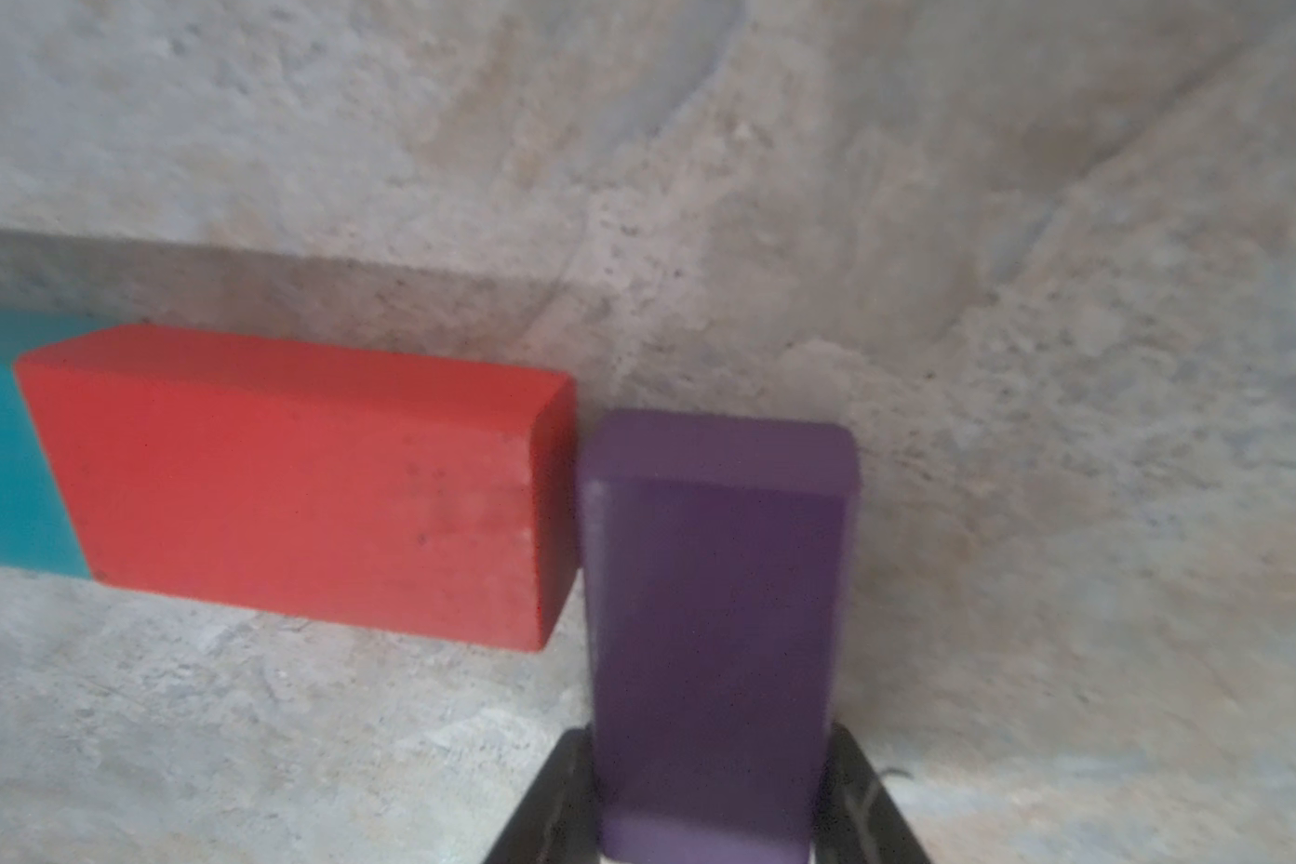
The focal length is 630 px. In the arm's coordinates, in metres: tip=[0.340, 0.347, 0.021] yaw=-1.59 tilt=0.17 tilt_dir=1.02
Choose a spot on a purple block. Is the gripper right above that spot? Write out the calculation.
Purple block: pixel (721, 609)
Where the gripper would land: (709, 748)
Offset right in the picture ~ 0.003 m
Offset up in the picture ~ 0.034 m
Picture right, in the arm's axes = (cos(yaw), sin(yaw)) = (cos(-1.59), sin(-1.59)) = (-0.019, -1.000)
Picture up, in the arm's axes = (-sin(yaw), cos(yaw)) = (1.000, -0.019)
Move = offset right * picture right + offset up * picture up = 0.003 * (-0.019, -1.000) + 0.034 * (1.000, -0.019) = (0.034, -0.004) m
Target = tip + move = (0.340, 0.347) + (0.034, -0.004) = (0.374, 0.343) m
Length of the move = sqrt(0.034**2 + (-0.004)**2) = 0.034 m
Lined up (within 0.02 m)? 0.034 >= 0.02, so no
